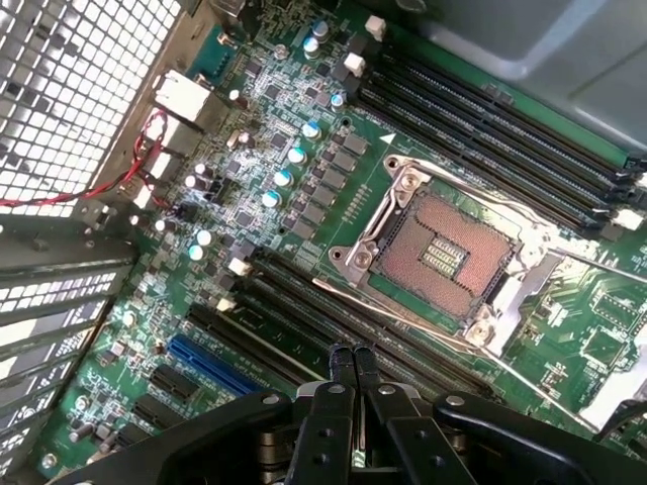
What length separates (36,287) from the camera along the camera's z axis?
16.0 cm

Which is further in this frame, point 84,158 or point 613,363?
point 613,363

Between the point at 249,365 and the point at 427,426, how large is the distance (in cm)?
14.8

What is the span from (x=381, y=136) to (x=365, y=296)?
0.275 feet

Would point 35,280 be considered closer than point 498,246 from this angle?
Yes

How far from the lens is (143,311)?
22.5 cm

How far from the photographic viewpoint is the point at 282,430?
0.099 meters

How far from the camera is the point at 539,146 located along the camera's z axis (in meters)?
0.197

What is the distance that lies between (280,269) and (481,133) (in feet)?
0.409

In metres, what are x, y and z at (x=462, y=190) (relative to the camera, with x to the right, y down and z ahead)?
(0.072, -0.029, 0.204)

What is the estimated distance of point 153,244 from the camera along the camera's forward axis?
0.224 meters

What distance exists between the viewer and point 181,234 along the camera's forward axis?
222mm

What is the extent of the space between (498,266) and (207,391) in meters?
0.171

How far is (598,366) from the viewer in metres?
0.198

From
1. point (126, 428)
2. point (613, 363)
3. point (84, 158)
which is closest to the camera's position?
point (84, 158)

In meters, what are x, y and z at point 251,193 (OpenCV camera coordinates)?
(-0.039, -0.029, 0.216)

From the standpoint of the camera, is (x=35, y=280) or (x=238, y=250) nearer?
(x=35, y=280)

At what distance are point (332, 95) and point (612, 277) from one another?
16.9cm

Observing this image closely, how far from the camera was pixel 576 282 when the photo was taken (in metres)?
0.198

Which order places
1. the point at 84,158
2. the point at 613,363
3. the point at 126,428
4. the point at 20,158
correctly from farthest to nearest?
the point at 126,428 → the point at 613,363 → the point at 84,158 → the point at 20,158

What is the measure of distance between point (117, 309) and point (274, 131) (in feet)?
0.443

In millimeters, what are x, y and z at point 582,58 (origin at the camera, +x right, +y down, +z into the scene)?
(103, -75, 156)

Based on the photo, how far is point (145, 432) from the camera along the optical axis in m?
0.225
